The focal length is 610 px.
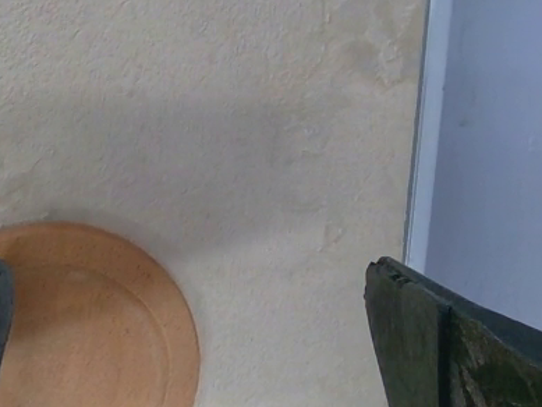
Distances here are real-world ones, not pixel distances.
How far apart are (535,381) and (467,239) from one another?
167mm

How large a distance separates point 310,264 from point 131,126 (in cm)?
7.5

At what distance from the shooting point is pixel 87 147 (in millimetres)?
158

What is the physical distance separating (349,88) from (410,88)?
0.02 meters

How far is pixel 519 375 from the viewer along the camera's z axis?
0.09 m

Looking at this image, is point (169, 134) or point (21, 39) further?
point (169, 134)

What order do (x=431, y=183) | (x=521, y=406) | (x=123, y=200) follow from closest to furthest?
(x=521, y=406)
(x=123, y=200)
(x=431, y=183)

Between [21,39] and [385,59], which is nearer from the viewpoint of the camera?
[21,39]

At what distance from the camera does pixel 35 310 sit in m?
0.15

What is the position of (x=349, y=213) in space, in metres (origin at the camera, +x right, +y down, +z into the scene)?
(0.025, 0.003, 0.205)

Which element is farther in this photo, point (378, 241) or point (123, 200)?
point (378, 241)

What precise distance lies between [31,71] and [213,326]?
0.304 feet

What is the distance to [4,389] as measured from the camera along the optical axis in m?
0.15

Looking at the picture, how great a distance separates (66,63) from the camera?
15.1cm

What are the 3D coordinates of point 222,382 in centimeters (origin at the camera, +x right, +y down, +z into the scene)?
(-1.6, 5.7, 19.3)

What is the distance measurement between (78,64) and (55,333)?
2.82 inches

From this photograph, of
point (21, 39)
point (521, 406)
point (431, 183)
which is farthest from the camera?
point (431, 183)

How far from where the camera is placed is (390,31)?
0.20 metres

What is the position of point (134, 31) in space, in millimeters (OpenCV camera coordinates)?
(-37, -46, 158)

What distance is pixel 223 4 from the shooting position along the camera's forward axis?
0.17m

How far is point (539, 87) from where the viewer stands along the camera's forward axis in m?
0.22

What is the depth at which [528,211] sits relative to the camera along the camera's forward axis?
22.5 centimetres

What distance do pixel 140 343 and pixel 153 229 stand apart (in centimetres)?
3.3
